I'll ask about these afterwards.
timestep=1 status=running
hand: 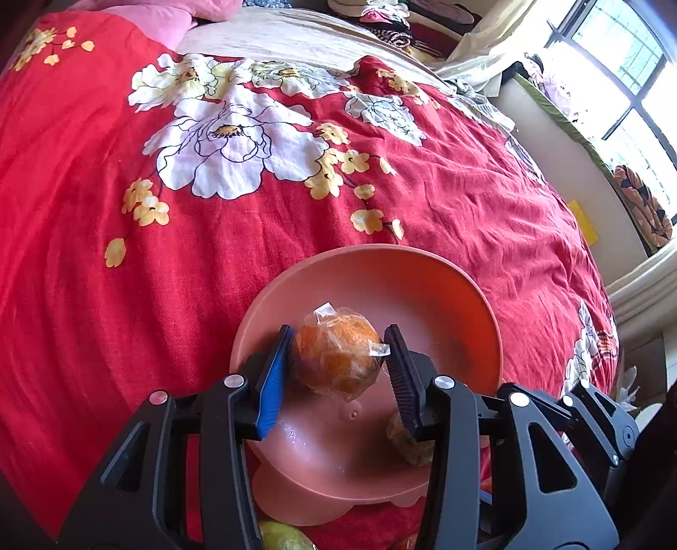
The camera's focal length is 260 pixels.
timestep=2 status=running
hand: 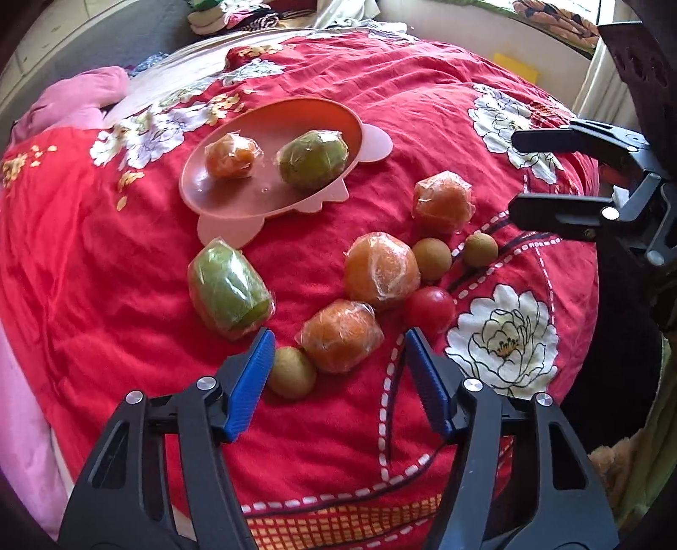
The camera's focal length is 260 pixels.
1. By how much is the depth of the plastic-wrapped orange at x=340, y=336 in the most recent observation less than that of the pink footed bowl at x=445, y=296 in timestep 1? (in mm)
37 millimetres.
